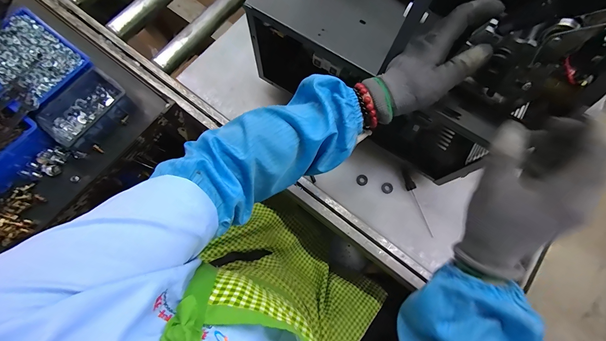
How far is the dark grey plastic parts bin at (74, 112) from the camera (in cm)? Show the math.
Endpoints: (50, 136), (111, 78)
Physical size ≈ 16.1 cm
Size in pixels = √((111 − 50)² + (136 − 78)²) = 84 px
Focal length ≈ 280 px
Depth = focal length × physical size / size in pixels = 280 × 16.1 / 84 = 53.7 cm
